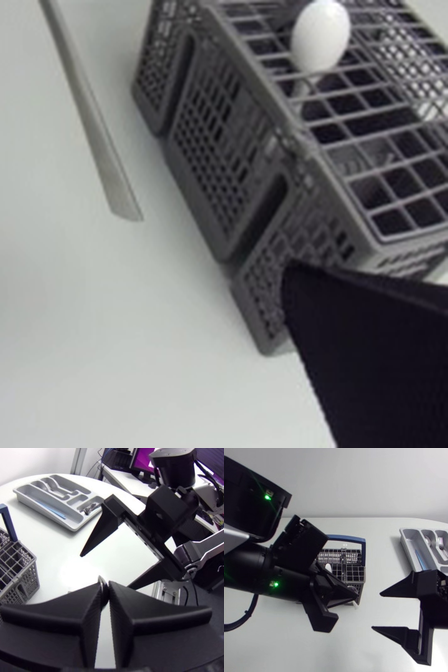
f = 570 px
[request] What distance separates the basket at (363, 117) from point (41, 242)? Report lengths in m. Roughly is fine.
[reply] about 0.18 metres
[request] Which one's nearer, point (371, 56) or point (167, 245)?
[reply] point (371, 56)
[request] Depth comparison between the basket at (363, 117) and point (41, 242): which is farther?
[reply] point (41, 242)
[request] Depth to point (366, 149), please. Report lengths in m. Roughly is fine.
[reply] about 0.24 metres
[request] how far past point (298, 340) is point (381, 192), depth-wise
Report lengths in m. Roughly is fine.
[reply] about 0.12 metres
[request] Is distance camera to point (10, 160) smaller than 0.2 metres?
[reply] nope
